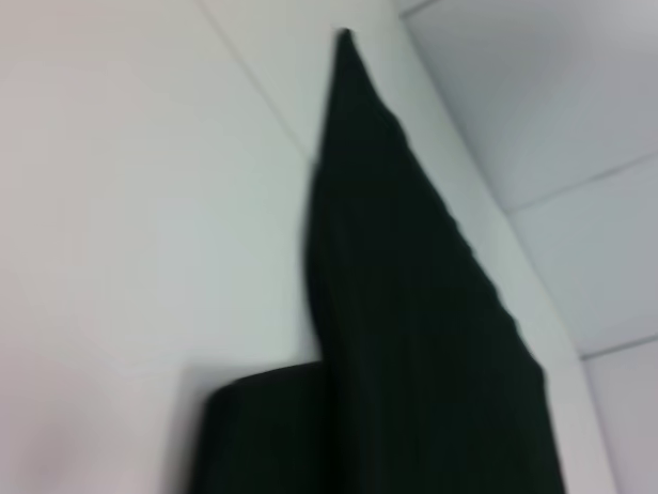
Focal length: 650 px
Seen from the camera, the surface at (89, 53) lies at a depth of 27.1 centimetres.
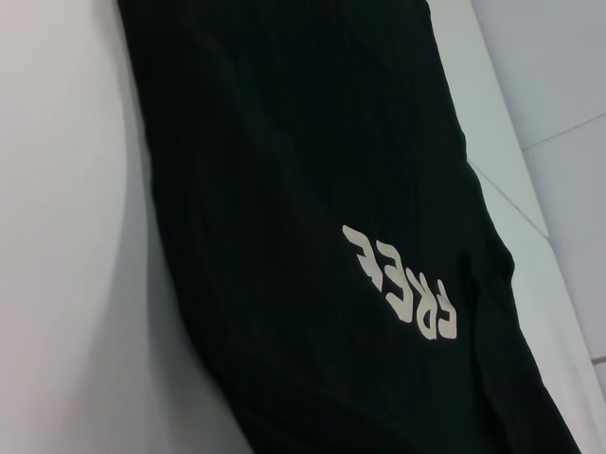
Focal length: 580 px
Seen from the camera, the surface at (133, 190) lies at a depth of 21.9 centimetres.
